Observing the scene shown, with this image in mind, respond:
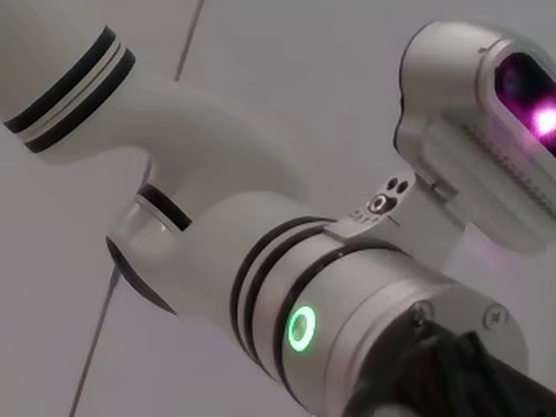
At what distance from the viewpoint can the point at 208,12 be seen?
742mm

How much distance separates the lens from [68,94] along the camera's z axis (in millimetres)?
371

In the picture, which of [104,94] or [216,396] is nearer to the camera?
[104,94]

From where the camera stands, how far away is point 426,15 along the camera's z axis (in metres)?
0.783

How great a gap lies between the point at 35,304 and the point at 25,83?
402mm

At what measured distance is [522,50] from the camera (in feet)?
1.038

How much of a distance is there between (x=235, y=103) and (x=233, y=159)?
35.4 cm

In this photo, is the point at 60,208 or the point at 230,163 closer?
the point at 230,163

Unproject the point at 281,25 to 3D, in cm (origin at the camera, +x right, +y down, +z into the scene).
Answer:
(0.2, -13.9, 75.6)

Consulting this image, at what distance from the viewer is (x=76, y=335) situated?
74.7 centimetres

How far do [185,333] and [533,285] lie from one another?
294 millimetres

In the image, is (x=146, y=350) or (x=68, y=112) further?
(x=146, y=350)

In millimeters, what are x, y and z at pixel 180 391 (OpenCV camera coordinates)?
(-75, 142, 772)

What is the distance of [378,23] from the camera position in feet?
2.539

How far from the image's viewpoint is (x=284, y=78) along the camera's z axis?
0.763 metres

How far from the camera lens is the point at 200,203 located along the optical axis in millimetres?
407

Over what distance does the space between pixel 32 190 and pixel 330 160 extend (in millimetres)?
229

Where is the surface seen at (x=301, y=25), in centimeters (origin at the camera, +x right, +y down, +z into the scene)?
(1.8, -14.0, 76.0)

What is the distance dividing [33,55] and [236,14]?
15.82 inches

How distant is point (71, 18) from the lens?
36.9 cm

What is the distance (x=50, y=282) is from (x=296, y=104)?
0.230 metres
